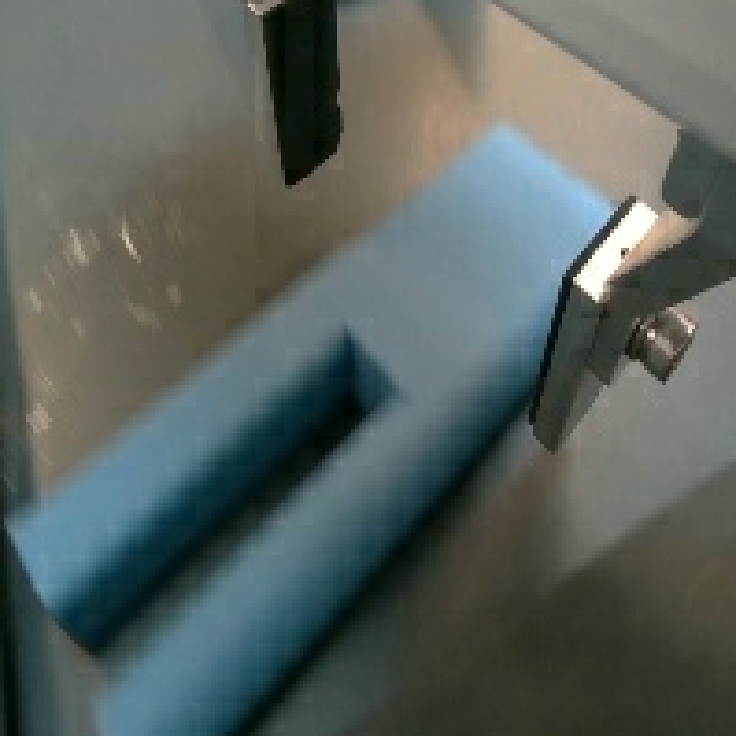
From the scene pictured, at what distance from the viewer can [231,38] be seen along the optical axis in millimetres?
237

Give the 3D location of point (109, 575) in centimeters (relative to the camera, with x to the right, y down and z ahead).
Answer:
(-5.2, 3.1, 11.7)

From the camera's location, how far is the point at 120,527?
0.12 meters

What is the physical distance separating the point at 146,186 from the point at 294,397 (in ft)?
0.32

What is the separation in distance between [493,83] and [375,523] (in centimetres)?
15.4

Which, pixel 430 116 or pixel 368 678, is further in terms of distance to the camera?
pixel 430 116

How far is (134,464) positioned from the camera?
0.12 metres

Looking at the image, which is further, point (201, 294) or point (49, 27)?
point (49, 27)

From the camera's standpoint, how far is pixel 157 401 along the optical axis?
0.508ft

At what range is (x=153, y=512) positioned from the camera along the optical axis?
120mm

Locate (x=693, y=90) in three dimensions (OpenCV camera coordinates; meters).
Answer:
(0.032, -0.020, 0.054)

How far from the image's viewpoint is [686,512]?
0.443 feet

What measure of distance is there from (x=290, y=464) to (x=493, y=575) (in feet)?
0.17

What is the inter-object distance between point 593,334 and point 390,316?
0.170 ft

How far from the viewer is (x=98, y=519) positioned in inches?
4.62

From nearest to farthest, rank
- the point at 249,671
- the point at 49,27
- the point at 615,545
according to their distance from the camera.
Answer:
the point at 249,671, the point at 615,545, the point at 49,27

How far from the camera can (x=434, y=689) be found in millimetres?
117

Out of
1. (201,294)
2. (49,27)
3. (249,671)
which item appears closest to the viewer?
(249,671)

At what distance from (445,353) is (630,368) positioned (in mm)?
58

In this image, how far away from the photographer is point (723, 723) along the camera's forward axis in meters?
0.11

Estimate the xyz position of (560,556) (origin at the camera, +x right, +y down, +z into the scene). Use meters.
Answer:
(0.045, 0.033, 0.132)

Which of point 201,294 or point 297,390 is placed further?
point 201,294

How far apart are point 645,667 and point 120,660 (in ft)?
0.36
